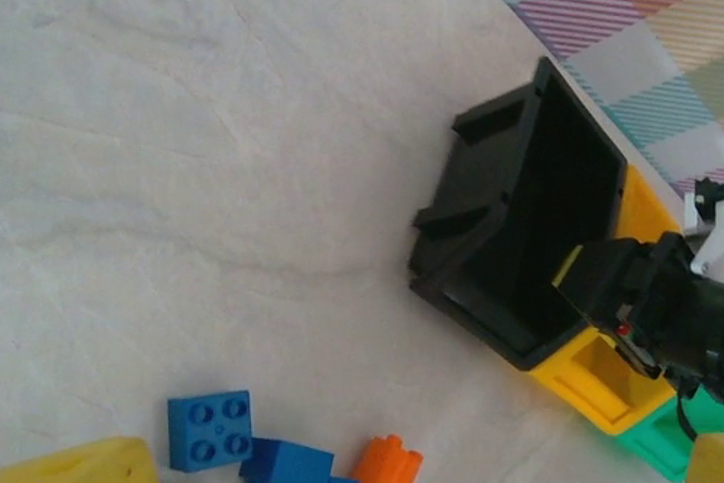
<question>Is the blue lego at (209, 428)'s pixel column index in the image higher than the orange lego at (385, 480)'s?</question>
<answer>No.</answer>
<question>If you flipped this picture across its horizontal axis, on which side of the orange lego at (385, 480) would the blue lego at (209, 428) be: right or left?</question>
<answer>Left.</answer>
